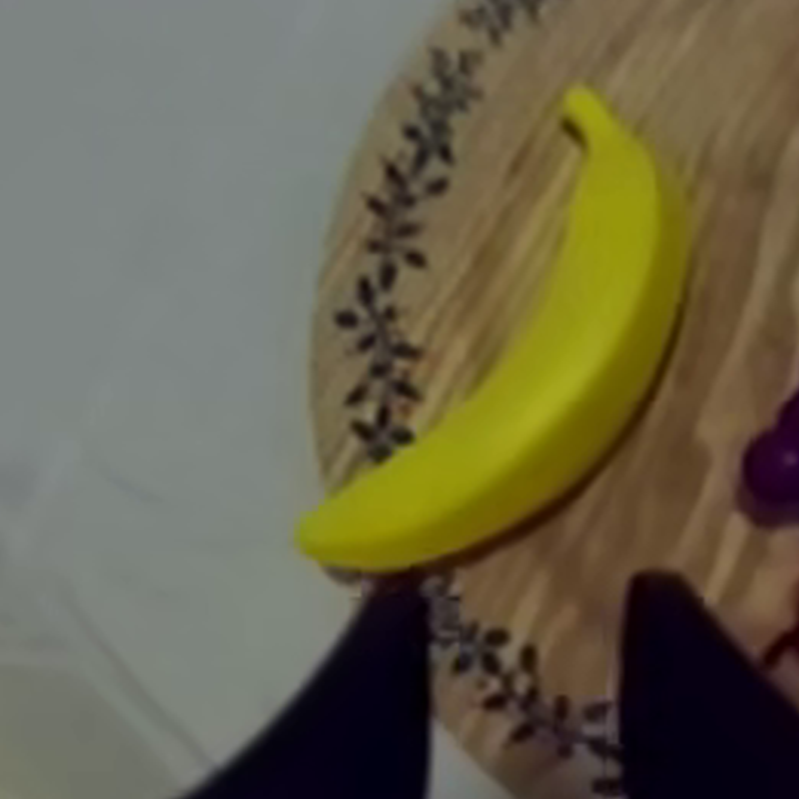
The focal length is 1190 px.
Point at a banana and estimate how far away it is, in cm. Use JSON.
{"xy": [518, 381], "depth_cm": 31.6}
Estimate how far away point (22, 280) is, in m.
0.436
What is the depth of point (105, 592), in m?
0.391
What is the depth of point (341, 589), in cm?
36.2
